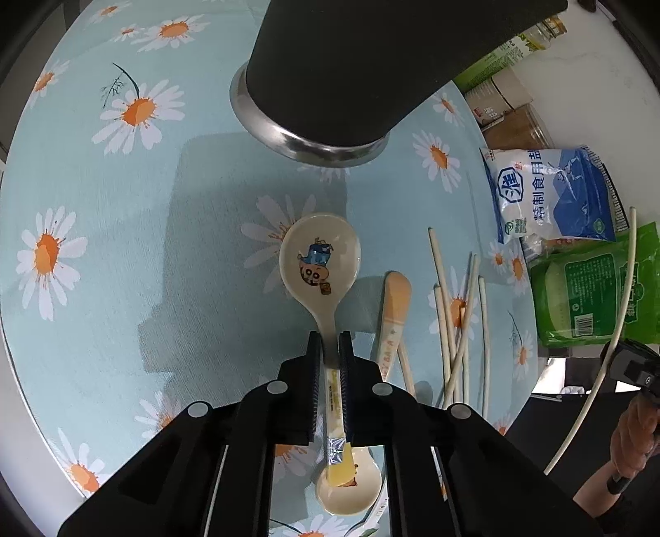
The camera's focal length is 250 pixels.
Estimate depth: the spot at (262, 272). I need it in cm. 12.2cm.
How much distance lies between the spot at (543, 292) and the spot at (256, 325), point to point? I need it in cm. 33.1cm.
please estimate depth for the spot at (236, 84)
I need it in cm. 12.1cm.
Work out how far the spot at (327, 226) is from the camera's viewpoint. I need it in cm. 12.8cm.
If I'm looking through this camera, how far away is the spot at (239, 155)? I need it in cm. 12.2cm.
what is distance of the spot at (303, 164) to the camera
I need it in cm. 13.8cm.
